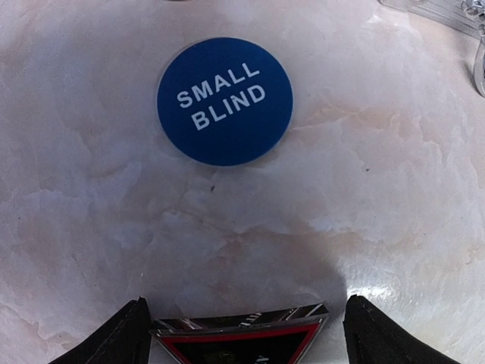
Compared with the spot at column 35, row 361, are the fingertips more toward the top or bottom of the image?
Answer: Top.
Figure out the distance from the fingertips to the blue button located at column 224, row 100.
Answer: 8.0 cm.
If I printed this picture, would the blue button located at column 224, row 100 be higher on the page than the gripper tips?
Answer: Yes.
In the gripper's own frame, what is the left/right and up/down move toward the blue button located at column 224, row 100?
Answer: 0.8 cm to the left, 7.3 cm up.
